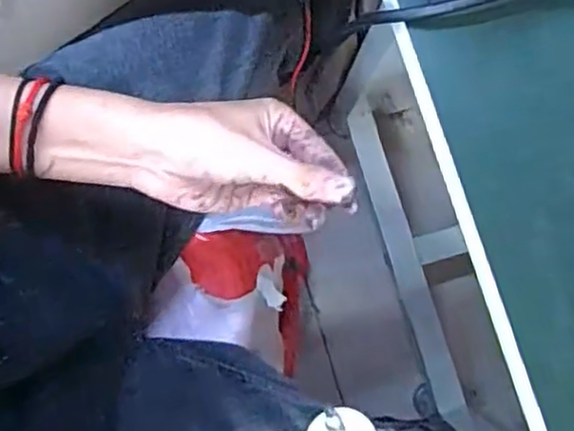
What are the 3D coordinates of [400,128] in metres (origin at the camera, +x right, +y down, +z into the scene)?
(0.180, -0.143, 1.090)

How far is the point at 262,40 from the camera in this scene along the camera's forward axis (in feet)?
1.929

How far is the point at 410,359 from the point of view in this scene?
1.089m

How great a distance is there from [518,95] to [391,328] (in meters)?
0.780

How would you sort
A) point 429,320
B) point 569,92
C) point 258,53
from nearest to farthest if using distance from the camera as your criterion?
1. point 569,92
2. point 258,53
3. point 429,320

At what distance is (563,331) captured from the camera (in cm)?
34.6

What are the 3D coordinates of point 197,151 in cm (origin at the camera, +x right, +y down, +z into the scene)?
(-4.8, -3.5, 35.4)

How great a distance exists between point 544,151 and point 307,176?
11.9cm

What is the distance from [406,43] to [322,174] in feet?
0.267

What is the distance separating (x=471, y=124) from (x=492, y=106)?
0.047 feet

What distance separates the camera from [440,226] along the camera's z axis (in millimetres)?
941

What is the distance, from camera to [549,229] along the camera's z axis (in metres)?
0.344

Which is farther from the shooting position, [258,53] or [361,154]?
[361,154]

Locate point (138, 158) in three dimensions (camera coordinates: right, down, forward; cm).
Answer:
(-7.9, -3.1, 35.7)

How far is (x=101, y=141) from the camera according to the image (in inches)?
14.06

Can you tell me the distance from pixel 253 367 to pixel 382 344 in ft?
1.847

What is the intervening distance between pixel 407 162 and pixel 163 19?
0.576m

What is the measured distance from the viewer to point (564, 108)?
345mm

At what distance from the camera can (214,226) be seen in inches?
22.73

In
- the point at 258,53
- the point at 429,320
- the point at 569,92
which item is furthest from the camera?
the point at 429,320

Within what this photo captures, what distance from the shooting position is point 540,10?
13.58 inches

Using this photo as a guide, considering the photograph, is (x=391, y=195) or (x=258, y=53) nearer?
(x=258, y=53)
